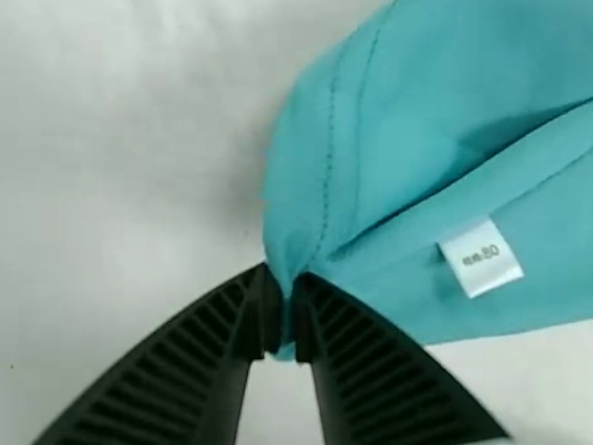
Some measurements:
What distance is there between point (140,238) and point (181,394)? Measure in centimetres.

10.0 cm

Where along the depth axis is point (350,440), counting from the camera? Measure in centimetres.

8.6 cm

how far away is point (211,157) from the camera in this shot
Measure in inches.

6.9 in

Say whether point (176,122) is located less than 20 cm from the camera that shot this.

yes

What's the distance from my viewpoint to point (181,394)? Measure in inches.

3.7 in

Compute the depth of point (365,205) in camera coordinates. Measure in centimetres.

16.6 cm

